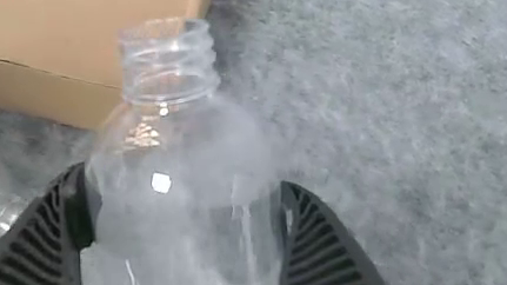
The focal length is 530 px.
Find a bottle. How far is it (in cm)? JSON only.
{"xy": [180, 179], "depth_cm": 12.3}
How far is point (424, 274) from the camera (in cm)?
22.6
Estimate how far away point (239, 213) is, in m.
0.125
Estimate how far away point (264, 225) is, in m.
0.126
